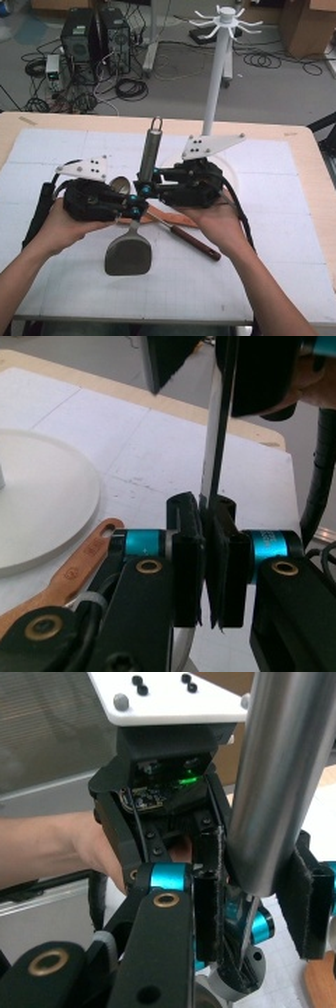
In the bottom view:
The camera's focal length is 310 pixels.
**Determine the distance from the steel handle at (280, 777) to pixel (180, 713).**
about 65 mm

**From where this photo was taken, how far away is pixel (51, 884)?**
about 1612 mm

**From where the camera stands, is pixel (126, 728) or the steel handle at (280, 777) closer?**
the steel handle at (280, 777)

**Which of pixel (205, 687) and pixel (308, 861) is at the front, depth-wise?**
pixel (308, 861)

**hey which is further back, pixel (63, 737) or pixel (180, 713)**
pixel (63, 737)

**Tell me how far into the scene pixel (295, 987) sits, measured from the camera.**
about 271 mm

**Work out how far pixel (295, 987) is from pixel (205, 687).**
about 271 mm

